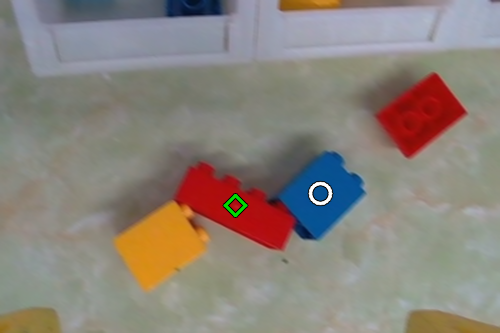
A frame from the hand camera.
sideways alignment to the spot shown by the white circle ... right: 47 mm
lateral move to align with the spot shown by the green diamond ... right: 1 mm
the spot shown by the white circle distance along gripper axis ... 147 mm
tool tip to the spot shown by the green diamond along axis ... 139 mm
